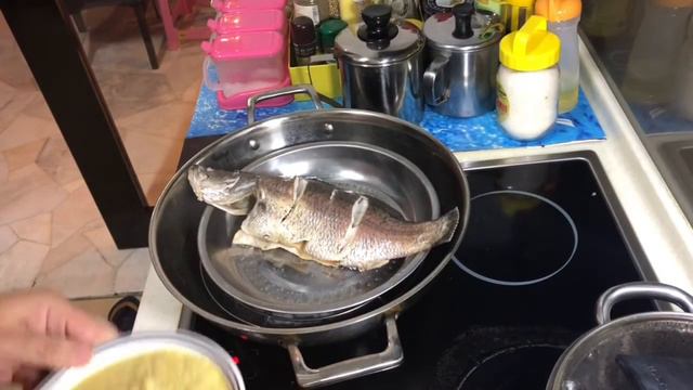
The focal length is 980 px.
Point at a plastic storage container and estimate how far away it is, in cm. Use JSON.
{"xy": [528, 80], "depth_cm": 131.7}
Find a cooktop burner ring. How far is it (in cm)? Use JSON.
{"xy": [531, 280], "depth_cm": 120.2}
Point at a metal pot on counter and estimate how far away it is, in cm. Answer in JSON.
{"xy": [382, 65], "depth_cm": 135.2}
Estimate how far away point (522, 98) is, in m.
1.342
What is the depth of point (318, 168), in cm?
136.6
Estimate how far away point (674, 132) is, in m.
1.316
